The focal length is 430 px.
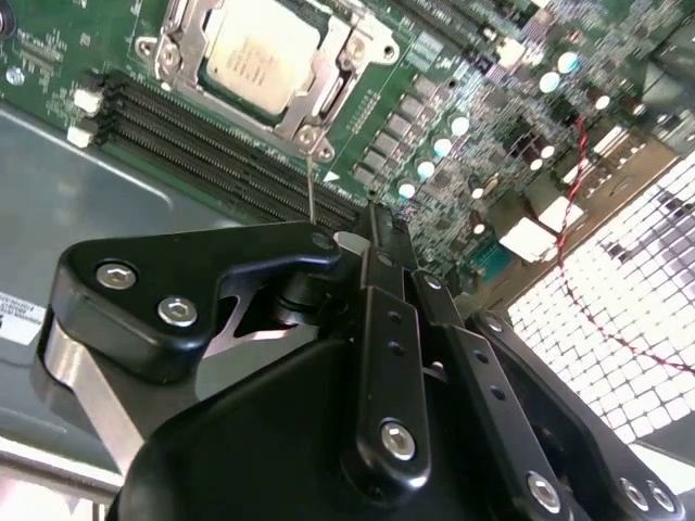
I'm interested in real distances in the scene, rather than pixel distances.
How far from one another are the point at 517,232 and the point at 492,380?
0.442 ft

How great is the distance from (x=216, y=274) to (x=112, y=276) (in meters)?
0.019

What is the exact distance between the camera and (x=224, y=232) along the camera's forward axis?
97 mm

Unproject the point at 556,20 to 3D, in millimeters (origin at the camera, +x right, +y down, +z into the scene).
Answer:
(86, -98, 175)

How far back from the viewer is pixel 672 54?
0.173 meters

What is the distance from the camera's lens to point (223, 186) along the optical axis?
23.2 cm

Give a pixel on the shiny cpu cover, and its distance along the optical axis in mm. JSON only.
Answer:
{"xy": [323, 100], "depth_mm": 196}

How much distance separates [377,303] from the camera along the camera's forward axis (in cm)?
9.4

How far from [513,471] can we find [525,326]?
0.498 feet

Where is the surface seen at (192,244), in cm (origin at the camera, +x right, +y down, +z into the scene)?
(-3.2, -0.3, 8.9)

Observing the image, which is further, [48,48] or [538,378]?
[48,48]

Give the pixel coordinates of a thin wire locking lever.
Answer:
[310, 185]

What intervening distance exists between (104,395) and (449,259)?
0.211 metres

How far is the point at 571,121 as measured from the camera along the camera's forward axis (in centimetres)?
18.2

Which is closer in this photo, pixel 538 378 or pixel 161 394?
pixel 161 394

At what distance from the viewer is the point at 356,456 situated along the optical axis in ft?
0.198

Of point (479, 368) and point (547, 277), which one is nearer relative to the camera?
point (479, 368)

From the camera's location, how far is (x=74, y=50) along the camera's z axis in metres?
0.197

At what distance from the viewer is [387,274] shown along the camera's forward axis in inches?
4.49
